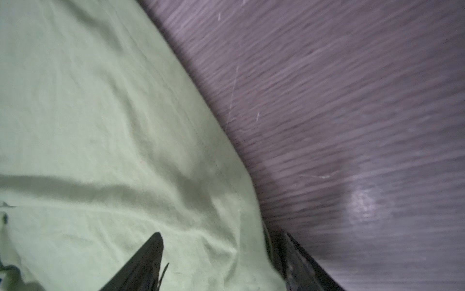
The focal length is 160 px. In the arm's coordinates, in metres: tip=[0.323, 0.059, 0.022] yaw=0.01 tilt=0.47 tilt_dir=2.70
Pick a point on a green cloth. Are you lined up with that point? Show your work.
Green cloth: pixel (121, 165)
Where the gripper would land: (229, 228)
Gap right in the picture ≈ -0.078 m
Gap up in the picture ≈ 0.031 m
Picture right, in the arm's axes = (cos(yaw), sin(yaw)) = (cos(0.01), sin(0.01)) = (1.000, 0.010)
Picture up, in the arm's axes = (-sin(yaw), cos(yaw)) = (-0.010, 1.000)
Move = gap right · picture right + gap up · picture up = -0.078 · (1.000, 0.010) + 0.031 · (-0.010, 1.000) = (-0.078, 0.030) m
New position = tip + move = (0.323, 0.059) + (-0.078, 0.030) = (0.245, 0.089) m
Distance to move = √((-0.078)² + 0.030²) = 0.084 m
Lined up (within 0.02 m)? 0.084 ≥ 0.02, so no
